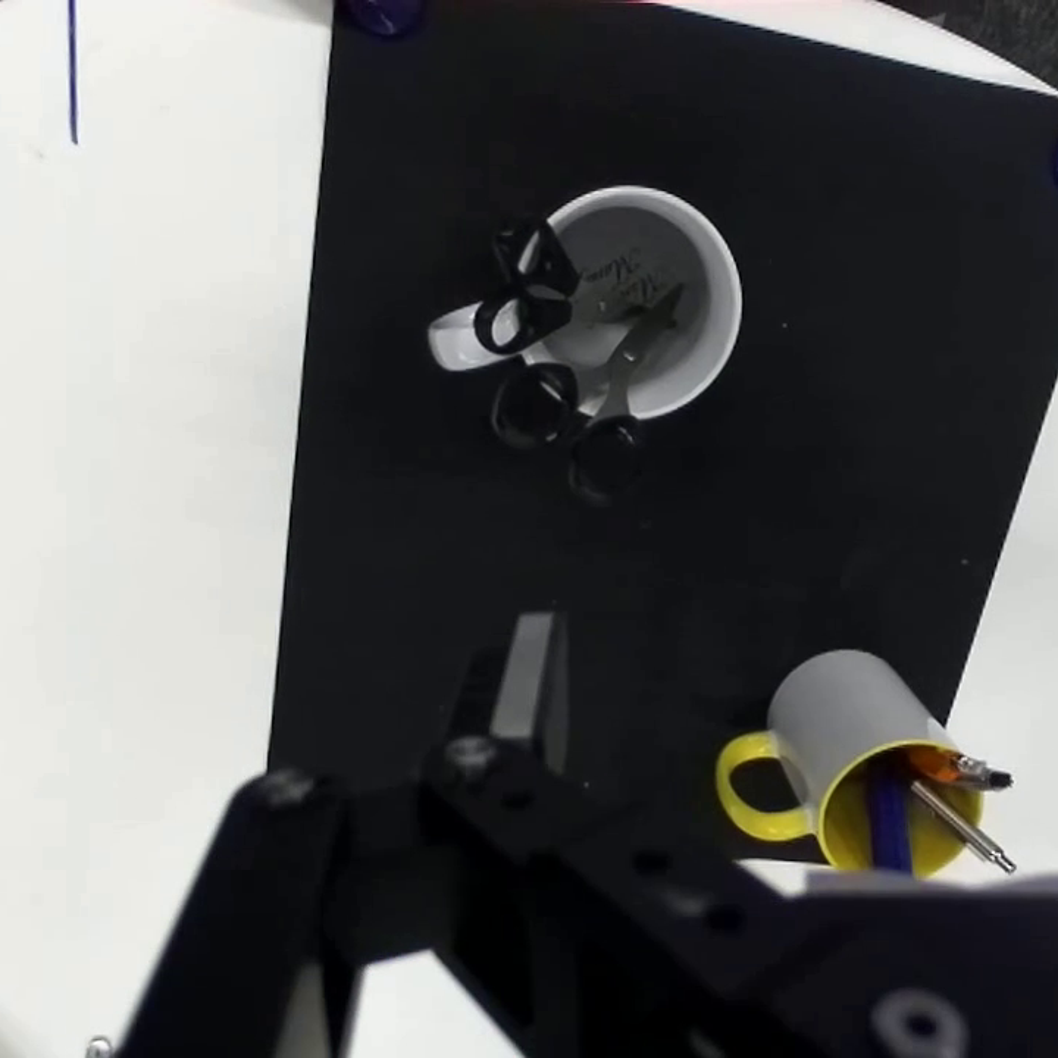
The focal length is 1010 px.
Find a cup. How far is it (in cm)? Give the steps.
Position in the image: (847, 717)
Opposite edges: (768, 839), (906, 685)
Apparent span = √((906 - 768)² + (839 - 685)²) = 207 px
True span ≈ 10.8 cm
Distance = focal length × true span / apparent span = 1010 × 10.8 / 207 = 52.7 cm
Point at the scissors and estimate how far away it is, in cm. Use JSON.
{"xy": [540, 394], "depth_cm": 37.4}
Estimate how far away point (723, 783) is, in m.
0.516
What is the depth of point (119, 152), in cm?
43.9
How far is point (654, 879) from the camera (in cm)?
9.0
